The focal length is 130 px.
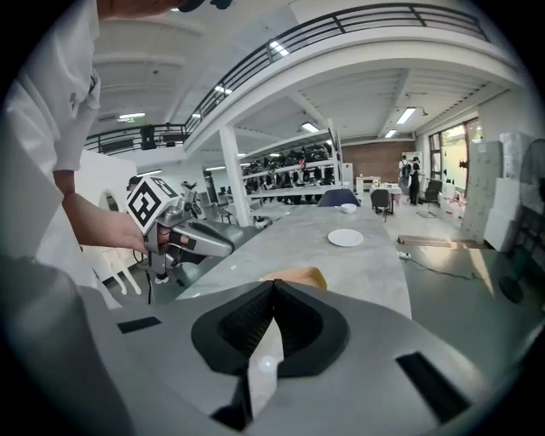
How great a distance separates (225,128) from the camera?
2.455m

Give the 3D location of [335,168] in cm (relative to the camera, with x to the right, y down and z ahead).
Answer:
(84.1, -65.1, 159.6)

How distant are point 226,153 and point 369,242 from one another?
9.912ft

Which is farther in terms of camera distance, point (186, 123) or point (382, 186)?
point (186, 123)

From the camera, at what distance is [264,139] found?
13.959ft

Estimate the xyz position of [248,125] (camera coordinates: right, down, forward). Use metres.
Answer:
(-0.706, -2.618, 3.266)

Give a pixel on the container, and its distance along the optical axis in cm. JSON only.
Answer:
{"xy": [299, 277], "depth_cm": 37.7}

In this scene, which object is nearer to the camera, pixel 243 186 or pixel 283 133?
pixel 243 186

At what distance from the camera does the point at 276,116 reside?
2.924 metres

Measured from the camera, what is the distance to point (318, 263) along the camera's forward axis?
1.421 feet

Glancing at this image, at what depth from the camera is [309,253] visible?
504 millimetres

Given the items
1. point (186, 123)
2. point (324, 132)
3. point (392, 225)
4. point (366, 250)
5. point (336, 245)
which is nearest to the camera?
point (366, 250)

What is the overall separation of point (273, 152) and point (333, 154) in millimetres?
1404

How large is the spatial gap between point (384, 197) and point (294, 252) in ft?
9.841

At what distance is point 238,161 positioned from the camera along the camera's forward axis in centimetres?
275.8

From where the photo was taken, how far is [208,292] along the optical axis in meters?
0.379

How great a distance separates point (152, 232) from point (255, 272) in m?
0.365

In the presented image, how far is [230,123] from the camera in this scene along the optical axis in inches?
93.12
